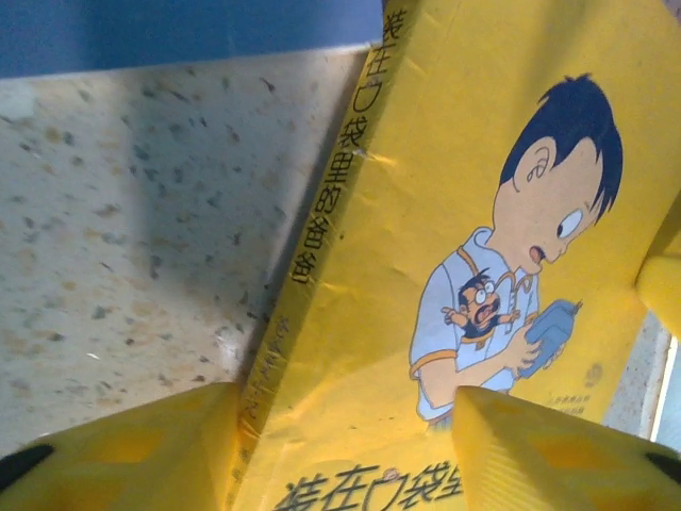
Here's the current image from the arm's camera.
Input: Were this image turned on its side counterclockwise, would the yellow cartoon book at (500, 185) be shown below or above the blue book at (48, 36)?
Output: above
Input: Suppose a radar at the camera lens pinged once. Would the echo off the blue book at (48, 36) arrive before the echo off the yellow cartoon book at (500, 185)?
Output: yes
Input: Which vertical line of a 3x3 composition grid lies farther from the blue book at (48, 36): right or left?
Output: right
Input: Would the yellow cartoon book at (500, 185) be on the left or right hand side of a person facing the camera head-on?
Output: left
